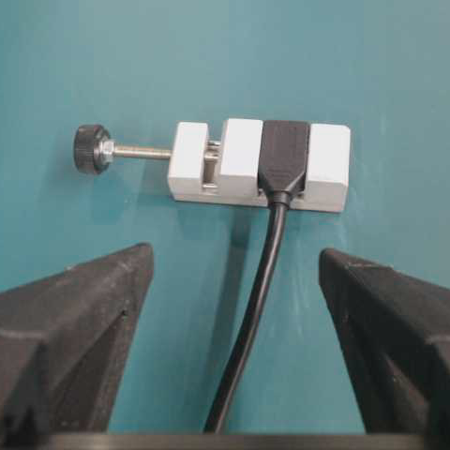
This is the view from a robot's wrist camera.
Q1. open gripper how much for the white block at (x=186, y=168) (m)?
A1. approximately 0.012 m

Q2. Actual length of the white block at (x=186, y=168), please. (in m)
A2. approximately 0.027 m

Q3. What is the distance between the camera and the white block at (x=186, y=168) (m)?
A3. approximately 0.217 m

